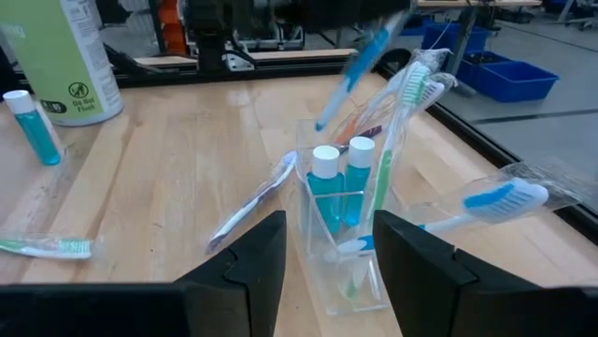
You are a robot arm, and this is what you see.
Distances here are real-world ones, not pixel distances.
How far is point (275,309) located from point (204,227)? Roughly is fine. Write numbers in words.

Two hundred forty-three millimetres

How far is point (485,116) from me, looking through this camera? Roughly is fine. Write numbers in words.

Two thousand three hundred thirty-nine millimetres

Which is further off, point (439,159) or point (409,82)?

Point (439,159)

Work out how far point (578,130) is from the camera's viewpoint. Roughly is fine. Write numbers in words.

Two thousand two hundred four millimetres

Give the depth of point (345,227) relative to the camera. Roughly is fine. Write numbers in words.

Two hundred ninety-eight millimetres

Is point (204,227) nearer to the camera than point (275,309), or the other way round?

Point (275,309)

